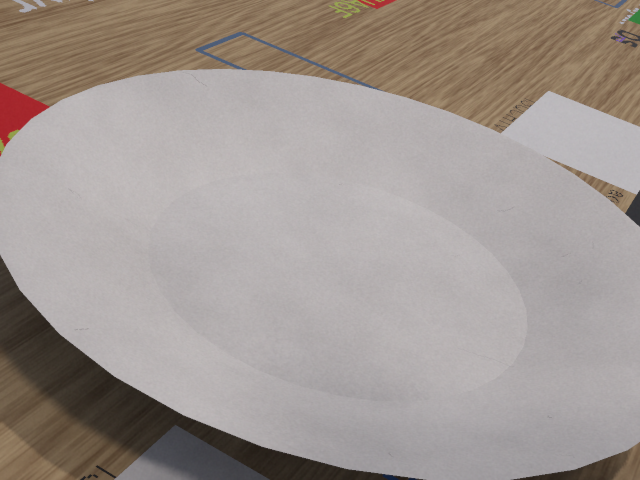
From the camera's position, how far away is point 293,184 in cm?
30.9

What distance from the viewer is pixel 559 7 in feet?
1.84

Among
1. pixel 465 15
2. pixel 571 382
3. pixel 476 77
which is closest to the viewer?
pixel 571 382

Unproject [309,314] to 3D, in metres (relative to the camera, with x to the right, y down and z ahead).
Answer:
(-0.003, 0.019, 0.252)

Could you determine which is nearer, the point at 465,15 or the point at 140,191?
the point at 140,191

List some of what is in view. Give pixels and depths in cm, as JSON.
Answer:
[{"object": "plate", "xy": [331, 272], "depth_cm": 27.1}]

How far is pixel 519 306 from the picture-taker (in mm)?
278

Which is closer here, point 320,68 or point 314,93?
point 314,93

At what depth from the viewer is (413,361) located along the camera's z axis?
9.66 inches

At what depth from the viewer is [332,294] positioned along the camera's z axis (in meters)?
0.26

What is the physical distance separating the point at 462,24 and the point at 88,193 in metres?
0.28

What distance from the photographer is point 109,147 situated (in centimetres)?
28.3

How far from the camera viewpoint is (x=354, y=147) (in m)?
0.33

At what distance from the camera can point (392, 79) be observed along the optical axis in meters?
0.41

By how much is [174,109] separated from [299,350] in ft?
0.34

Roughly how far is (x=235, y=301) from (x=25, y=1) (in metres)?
0.21

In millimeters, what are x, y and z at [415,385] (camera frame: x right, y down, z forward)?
(23, 35, 238)

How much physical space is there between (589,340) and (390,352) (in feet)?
0.18
